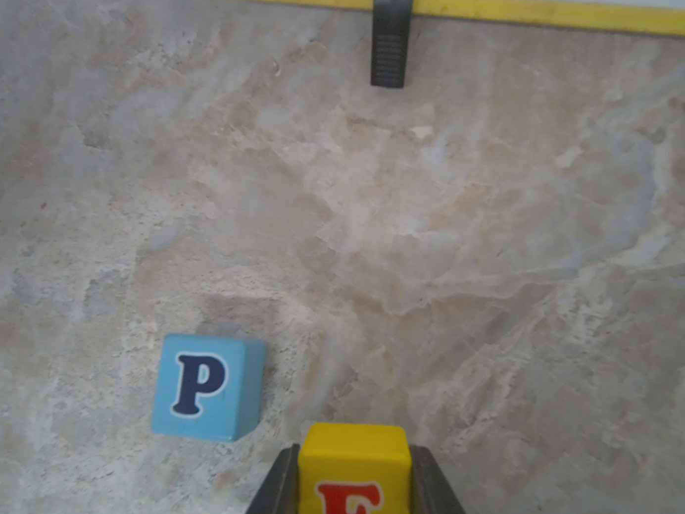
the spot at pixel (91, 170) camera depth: 15cm.
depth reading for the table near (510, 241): 12cm.
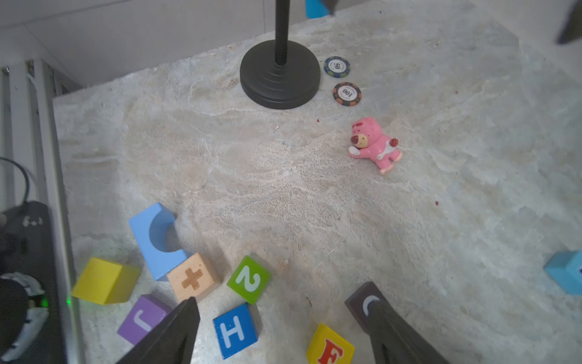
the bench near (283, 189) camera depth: 24cm.
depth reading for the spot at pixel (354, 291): 20cm.
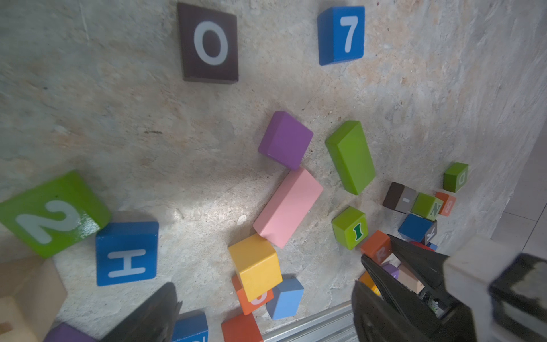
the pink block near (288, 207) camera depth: 15cm.
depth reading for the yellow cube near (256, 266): 13cm.
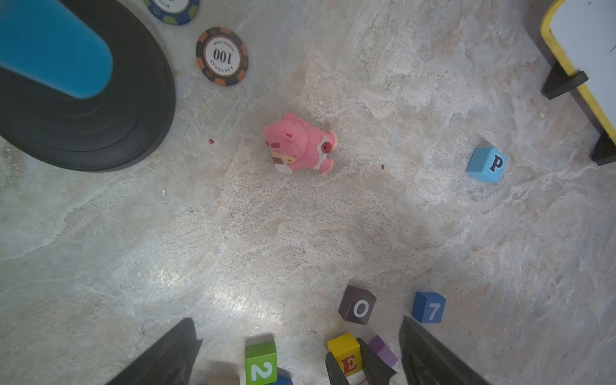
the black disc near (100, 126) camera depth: 14cm.
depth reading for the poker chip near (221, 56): 17cm.
